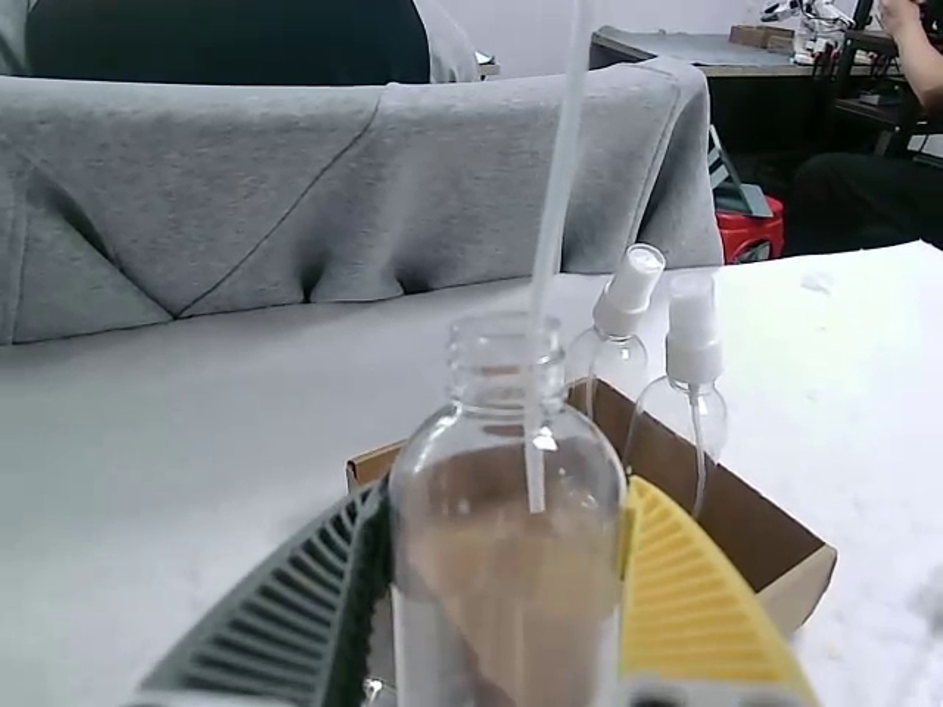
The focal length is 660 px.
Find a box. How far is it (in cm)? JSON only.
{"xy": [781, 558], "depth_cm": 29.3}
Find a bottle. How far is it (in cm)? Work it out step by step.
Pixel: (509, 589)
Opposite edges: (392, 510), (619, 510)
Size in the image = 619 - 392 = 227 px
Real size ≈ 4.0 cm
Depth = focal length · real size / size in the image = 660 · 4.0 / 227 = 11.6 cm
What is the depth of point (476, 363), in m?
0.119
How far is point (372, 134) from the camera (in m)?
0.349
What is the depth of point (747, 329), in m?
0.523
